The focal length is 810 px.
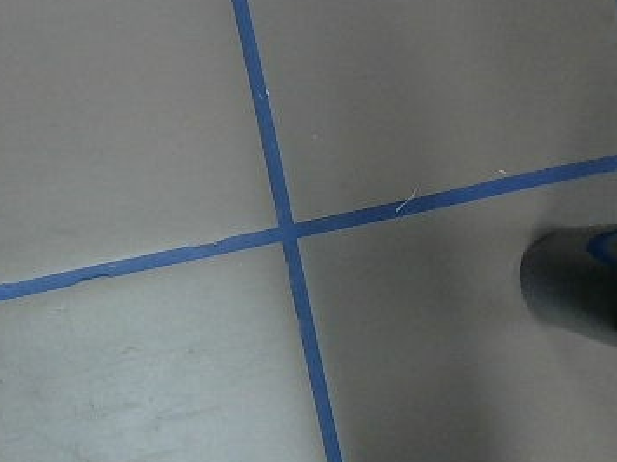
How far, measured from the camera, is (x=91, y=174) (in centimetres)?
52.6

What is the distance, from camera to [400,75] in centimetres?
53.8

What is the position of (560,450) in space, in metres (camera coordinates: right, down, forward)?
(0.165, 0.145, 0.543)

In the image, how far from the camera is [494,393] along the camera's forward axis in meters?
0.541

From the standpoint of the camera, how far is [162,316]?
0.529 m

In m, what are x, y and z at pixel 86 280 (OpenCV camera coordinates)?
(-0.148, 0.033, 0.526)

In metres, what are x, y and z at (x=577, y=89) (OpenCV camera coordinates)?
(0.173, -0.091, 0.544)

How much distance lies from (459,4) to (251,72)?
14.1cm

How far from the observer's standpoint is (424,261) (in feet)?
1.767

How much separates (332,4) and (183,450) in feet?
1.020

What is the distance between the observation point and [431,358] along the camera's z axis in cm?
53.9

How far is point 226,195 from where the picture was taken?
0.531m

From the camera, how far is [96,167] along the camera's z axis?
1.728 feet

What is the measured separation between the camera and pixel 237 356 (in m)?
0.531

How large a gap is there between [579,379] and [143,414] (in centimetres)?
28.9

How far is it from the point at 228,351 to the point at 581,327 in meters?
0.217

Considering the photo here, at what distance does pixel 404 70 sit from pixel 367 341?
7.04 inches

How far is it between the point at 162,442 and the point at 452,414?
0.194 m
